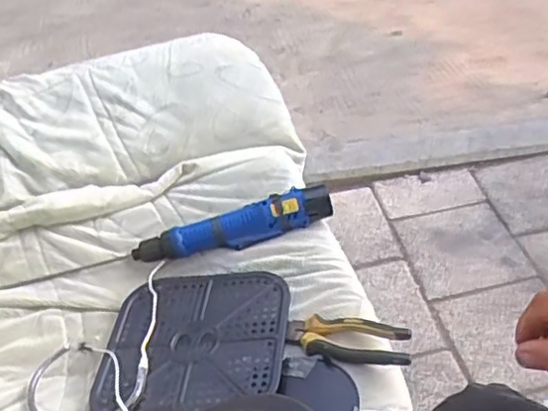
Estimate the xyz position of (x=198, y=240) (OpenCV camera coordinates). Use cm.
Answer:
(-9.8, 4.6, 84.4)

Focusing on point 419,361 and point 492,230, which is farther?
point 492,230

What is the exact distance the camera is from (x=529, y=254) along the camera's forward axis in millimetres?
1307

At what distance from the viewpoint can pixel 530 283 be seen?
4.085 ft

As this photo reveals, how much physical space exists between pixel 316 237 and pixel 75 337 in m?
0.33

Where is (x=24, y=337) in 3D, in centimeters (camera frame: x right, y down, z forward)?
(-30.0, 16.0, 78.0)

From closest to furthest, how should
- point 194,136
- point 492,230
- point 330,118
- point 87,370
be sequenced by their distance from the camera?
point 87,370 < point 194,136 < point 492,230 < point 330,118

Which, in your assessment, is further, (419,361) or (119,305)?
(419,361)

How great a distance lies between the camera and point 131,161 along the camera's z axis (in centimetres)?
97.9

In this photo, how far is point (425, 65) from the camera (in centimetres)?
181.4

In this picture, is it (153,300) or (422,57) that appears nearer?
(153,300)

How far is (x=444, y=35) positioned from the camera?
190.6cm

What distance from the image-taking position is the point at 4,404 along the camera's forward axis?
2.285 feet

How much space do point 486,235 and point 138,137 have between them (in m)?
0.77

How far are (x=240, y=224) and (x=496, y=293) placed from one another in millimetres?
641

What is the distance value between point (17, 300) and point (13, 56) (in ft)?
3.84

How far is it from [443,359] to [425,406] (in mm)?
121

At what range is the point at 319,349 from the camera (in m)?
0.71

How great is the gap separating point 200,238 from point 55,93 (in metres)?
0.40

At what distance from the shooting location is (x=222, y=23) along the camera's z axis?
6.379 ft

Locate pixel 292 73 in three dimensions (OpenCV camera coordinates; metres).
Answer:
(0.053, -0.357, 1.764)

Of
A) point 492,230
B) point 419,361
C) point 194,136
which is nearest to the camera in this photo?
point 194,136

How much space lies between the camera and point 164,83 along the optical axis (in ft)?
3.41
